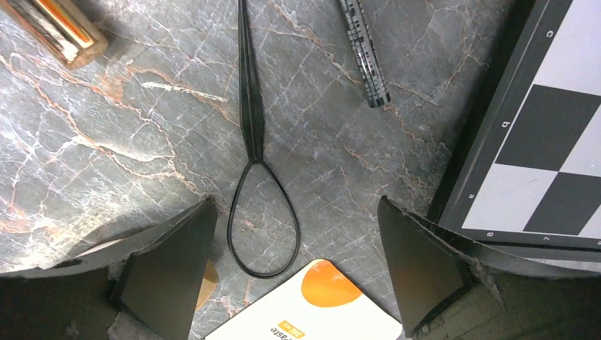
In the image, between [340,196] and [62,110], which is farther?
[340,196]

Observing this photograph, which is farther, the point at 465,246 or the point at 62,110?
the point at 62,110

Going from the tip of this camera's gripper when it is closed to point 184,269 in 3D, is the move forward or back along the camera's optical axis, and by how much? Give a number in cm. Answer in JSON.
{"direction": "back", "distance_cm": 4.1}

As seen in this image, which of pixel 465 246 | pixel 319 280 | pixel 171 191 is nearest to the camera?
pixel 465 246

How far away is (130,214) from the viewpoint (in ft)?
0.493

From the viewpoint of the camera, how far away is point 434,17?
12.5cm

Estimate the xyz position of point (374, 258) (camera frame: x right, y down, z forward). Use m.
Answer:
(0.045, 0.052, 0.183)

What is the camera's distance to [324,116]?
13.9 centimetres

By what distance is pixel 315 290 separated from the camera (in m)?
0.185

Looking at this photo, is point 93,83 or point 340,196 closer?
point 93,83

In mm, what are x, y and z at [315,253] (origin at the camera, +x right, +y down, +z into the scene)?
(10, 47, 175)

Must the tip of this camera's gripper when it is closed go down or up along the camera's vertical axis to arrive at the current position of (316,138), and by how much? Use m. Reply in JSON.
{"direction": "up", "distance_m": 0.032}

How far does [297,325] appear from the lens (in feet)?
0.646

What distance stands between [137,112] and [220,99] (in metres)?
0.036

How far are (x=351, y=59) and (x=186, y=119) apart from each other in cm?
7.5

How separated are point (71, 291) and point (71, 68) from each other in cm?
9.3

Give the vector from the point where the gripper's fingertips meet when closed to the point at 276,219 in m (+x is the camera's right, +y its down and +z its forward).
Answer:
(-0.010, 0.009, 0.012)

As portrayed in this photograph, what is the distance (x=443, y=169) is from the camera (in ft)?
0.523

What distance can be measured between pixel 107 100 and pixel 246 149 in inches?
2.37

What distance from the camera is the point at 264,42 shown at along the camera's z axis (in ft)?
0.401

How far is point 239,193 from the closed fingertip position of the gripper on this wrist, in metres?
0.028

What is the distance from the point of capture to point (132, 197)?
14.6 cm

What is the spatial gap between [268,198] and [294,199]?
0.044ft

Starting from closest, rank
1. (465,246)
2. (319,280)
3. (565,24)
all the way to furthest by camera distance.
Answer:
(465,246), (565,24), (319,280)

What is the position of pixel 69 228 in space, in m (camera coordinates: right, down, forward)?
(-0.113, 0.028, 0.150)

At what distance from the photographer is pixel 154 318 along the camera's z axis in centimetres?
8.7

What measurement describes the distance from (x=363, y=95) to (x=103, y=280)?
116mm
